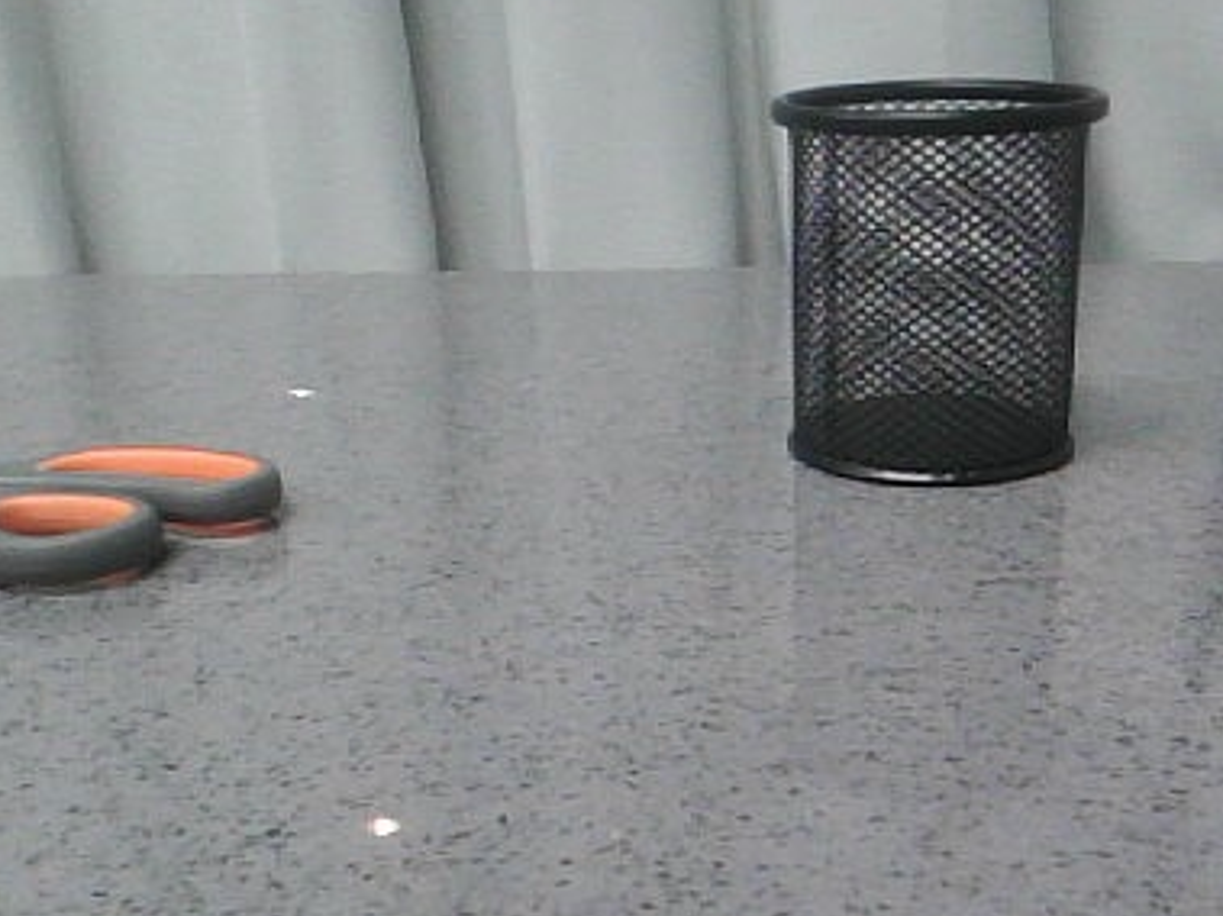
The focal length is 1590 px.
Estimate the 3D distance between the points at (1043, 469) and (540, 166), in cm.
35.5
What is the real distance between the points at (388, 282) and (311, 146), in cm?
6.4
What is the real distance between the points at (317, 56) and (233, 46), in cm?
7.2
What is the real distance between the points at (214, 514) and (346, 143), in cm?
34.9
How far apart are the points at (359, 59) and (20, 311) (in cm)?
19.1
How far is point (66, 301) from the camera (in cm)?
70.9
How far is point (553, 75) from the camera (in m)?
0.672
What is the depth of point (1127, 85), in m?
0.722
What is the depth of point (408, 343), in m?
0.714
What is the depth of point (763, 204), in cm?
75.0
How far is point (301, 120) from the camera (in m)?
0.676
